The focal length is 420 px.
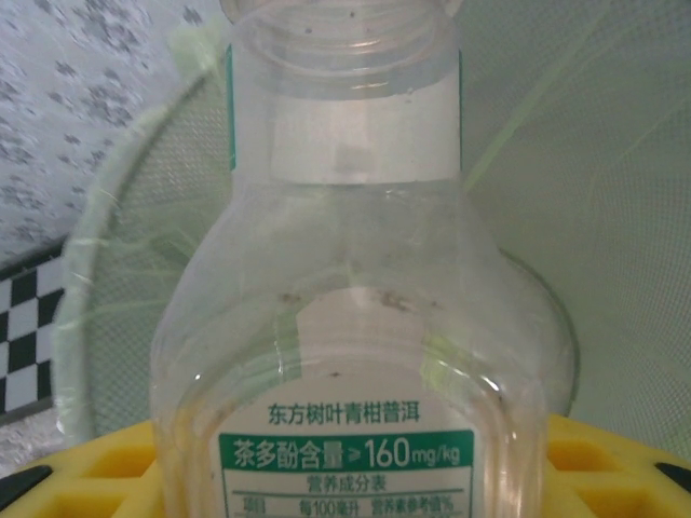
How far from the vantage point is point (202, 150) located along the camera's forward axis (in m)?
0.201

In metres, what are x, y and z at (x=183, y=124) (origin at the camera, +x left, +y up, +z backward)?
(0.074, 0.061, -0.189)

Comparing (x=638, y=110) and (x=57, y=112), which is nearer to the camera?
(x=638, y=110)

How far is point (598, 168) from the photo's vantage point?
0.215 metres

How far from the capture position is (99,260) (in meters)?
0.167

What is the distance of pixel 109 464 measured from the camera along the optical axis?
0.226ft

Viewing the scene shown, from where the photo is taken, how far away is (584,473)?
60 mm

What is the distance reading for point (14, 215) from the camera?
492 mm

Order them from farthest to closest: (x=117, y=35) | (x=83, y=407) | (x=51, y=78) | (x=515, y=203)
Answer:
(x=51, y=78) > (x=117, y=35) > (x=515, y=203) > (x=83, y=407)

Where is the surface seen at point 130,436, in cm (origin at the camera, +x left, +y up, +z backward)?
(3.8, -3.1, -7.3)

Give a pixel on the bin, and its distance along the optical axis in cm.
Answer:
[540, 162], 24.6 cm

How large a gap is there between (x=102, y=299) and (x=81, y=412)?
0.142ft

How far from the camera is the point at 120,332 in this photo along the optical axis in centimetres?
16.6

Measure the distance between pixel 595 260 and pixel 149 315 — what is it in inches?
10.30

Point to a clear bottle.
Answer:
[346,357]

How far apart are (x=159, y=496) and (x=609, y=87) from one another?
21.4 centimetres

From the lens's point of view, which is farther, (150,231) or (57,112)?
(57,112)

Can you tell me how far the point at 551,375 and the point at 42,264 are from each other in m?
0.565

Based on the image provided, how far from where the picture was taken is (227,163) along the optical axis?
214 mm
